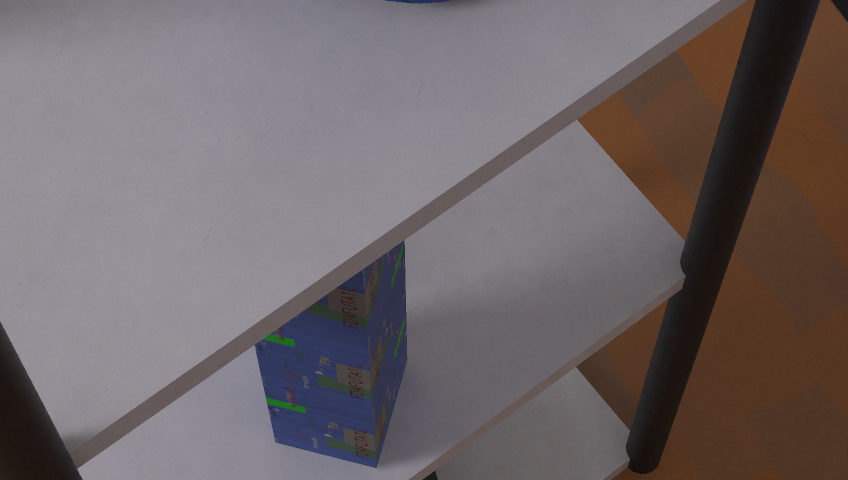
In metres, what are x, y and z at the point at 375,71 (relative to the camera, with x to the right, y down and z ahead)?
(-0.013, -0.047, 0.573)

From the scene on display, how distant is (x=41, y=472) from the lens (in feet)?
1.64

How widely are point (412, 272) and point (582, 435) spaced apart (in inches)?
9.93

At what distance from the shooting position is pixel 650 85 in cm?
112.2

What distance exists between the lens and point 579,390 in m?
1.04

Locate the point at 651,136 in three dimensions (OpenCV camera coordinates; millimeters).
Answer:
(122, -56, 1110)

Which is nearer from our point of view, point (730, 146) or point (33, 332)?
point (33, 332)

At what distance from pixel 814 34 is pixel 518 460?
0.985 ft

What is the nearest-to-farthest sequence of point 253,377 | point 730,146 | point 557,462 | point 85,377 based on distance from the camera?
1. point 85,377
2. point 730,146
3. point 253,377
4. point 557,462

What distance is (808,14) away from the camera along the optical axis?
61.4 cm

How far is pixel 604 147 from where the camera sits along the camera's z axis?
3.633 ft

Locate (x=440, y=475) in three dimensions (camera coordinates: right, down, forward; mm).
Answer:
(8, 117, 1021)

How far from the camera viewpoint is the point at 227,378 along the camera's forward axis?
78.9 centimetres

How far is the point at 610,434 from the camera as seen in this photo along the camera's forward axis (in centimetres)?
102.9

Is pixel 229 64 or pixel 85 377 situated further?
pixel 229 64

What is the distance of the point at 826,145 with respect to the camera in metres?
1.11

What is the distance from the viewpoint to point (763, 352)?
1061 millimetres

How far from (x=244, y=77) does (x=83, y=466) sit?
25.3 centimetres

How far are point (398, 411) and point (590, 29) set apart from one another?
0.25 m

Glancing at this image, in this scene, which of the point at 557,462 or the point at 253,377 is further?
the point at 557,462

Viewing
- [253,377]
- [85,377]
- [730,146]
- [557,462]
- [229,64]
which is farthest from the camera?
[557,462]

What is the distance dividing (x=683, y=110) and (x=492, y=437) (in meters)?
0.22

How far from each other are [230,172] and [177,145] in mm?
17
